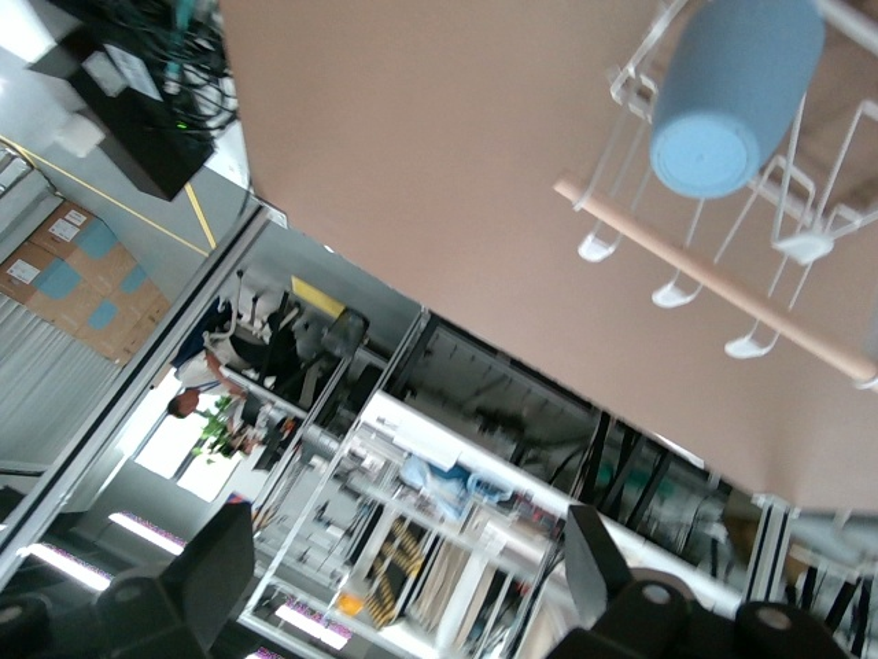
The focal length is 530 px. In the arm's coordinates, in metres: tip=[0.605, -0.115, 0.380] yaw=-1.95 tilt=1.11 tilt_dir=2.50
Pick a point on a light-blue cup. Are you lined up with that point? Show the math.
Light-blue cup: at (745, 58)
Spot straight below the gripper: above the picture
Gap right in the picture ≈ 0.041 m
Gap up in the picture ≈ -0.003 m
Picture right, in the arm's axes = (cos(yaw), sin(yaw)) = (cos(-1.95), sin(-1.95)) = (-0.370, -0.929)
Picture up, in the arm's axes = (-sin(yaw), cos(yaw)) = (0.929, -0.370)
Move = gap right × picture right + gap up × picture up = 0.041 × (-0.370, -0.929) + (-0.003) × (0.929, -0.370) = (-0.018, -0.037) m
Target = tip + move = (0.605, -0.115) + (-0.018, -0.037) = (0.587, -0.152) m
Distance to move = √((-0.018)² + (-0.037)²) = 0.041 m
Lined up (within 0.02 m)? 0.041 ≥ 0.02, so no
